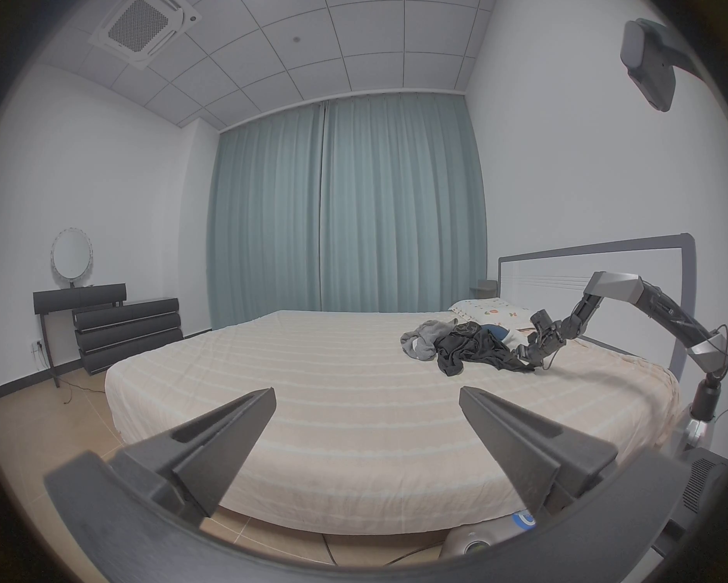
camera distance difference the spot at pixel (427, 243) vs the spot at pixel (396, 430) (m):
1.5
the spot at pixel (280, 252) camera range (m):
2.0
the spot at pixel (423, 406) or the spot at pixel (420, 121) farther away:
spot at pixel (420, 121)
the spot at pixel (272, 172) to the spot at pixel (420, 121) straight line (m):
1.8
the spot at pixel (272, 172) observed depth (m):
2.0
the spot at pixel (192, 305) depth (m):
2.0
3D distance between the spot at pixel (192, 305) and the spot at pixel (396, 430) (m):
2.7
